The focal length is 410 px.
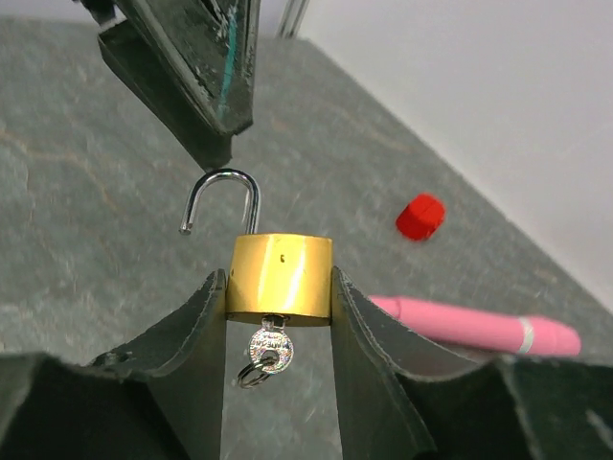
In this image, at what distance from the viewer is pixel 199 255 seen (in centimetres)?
35.9

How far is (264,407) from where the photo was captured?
290mm

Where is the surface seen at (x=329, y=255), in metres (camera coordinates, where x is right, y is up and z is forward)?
(0.008, -0.009, 0.152)

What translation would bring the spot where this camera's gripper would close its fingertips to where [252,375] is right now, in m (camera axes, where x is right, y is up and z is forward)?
(-0.009, -0.031, -0.011)

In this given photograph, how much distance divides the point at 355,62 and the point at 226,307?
75.0cm

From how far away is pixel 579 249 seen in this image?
0.590m

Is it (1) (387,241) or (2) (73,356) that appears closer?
(2) (73,356)

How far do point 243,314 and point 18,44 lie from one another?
0.513 meters

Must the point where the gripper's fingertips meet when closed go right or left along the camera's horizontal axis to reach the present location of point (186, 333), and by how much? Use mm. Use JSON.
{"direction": "left", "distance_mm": 17}

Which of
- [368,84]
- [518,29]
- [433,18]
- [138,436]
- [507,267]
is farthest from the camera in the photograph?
[368,84]

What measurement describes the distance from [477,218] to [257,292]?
0.523 m

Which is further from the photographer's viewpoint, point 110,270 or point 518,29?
point 518,29

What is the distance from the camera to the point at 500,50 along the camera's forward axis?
1.976 ft

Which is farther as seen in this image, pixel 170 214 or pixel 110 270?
pixel 170 214

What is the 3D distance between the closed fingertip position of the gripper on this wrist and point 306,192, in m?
0.337

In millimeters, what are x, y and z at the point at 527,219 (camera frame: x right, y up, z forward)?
(326, 15, 627)

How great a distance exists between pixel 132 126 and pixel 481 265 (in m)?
0.439

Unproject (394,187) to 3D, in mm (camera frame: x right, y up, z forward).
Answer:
(117, 58, 566)

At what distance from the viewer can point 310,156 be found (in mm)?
536

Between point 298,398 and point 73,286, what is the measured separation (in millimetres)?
185

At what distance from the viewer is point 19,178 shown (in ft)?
1.111

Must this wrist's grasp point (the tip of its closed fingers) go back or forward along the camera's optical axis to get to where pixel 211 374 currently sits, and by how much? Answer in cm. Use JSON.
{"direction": "back", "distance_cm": 5.4}

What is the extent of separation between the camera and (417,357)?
7.4 cm

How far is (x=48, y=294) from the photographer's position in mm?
282

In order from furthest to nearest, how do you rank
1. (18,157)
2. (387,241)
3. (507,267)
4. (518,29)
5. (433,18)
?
(433,18) > (518,29) > (507,267) > (387,241) > (18,157)

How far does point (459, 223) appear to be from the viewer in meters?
0.565

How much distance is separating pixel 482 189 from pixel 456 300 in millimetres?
272
